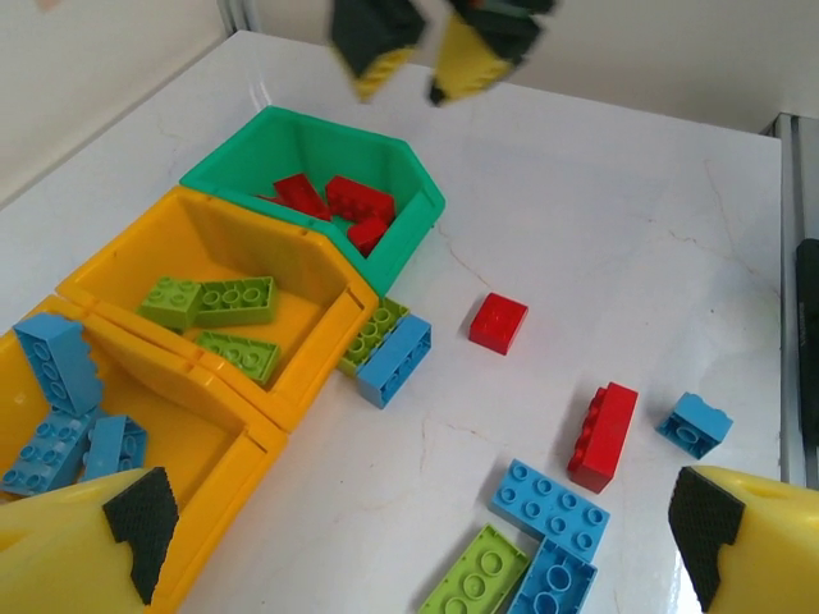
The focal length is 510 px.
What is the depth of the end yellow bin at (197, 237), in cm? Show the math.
Physical span ≈ 18.1 cm
Edge pixels: (129, 227), (340, 355)
Span in pixels = √((340 - 129)² + (355 - 227)²) = 247 px
Depth = focal length × physical span / span in pixels = 510 × 18.1 / 247 = 37.4 cm
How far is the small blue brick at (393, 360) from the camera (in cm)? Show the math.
Physical span ≈ 6.7 cm
Edge pixels: (364, 397), (424, 322)
Span in pixels = √((424 - 364)² + (397 - 322)²) = 96 px
Depth = focal length × physical span / span in pixels = 510 × 6.7 / 96 = 35.6 cm
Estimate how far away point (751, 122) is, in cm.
58.2
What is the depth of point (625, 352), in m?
0.38
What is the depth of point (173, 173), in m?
0.52
